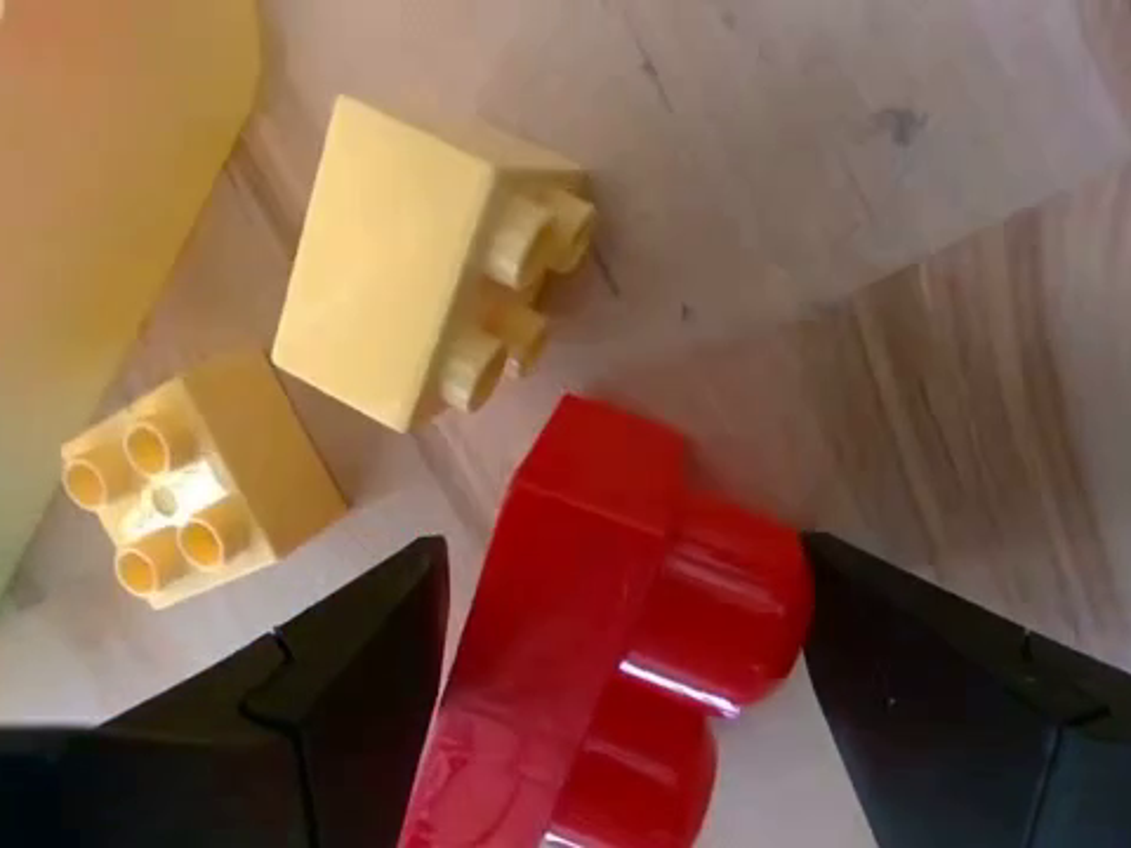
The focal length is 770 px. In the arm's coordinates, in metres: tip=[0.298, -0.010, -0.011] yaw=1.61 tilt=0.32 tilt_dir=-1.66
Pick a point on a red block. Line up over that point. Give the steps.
Red block: pixel (642, 604)
Going straight down, the gripper lands at: (628, 563)
Offset right in the image ≈ 0.006 m
Offset up in the image ≈ 0.006 m (measured parallel to the ground, though from here the point appears below the landing spot)
Image right, in the arm's axes = (cos(yaw), sin(yaw)) = (cos(1.61), sin(1.61)) = (-0.039, 0.999)
Image up, in the arm's axes = (-sin(yaw), cos(yaw)) = (-0.999, -0.039)
Move = offset right × image right + offset up × image up = 0.006 × (-0.039, 0.999) + 0.006 × (-0.999, -0.039) = (-0.006, 0.006) m
New position = tip + move = (0.298, -0.010) + (-0.006, 0.006) = (0.292, -0.004) m
Length of the move = √((-0.006)² + 0.006²) = 0.008 m
Lined up to begin with (within 0.02 m)? 0.008 < 0.02, so yes
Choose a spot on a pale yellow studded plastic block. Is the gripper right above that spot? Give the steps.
Pale yellow studded plastic block: pixel (199, 474)
Going straight down, the gripper lands at: (628, 563)
Offset right in the image ≈ -0.064 m
Offset up in the image ≈ 0.011 m
Image right, in the arm's axes = (cos(yaw), sin(yaw)) = (cos(1.61), sin(1.61)) = (-0.039, 0.999)
Image up, in the arm's axes = (-sin(yaw), cos(yaw)) = (-0.999, -0.039)
Move = offset right × image right + offset up × image up = -0.064 × (-0.039, 0.999) + 0.011 × (-0.999, -0.039) = (-0.008, -0.064) m
New position = tip + move = (0.298, -0.010) + (-0.008, -0.064) = (0.290, -0.074) m
Length of the move = √((-0.008)² + (-0.064)²) = 0.064 m
Lined up (within 0.02 m)? 0.064 ≥ 0.02, so no
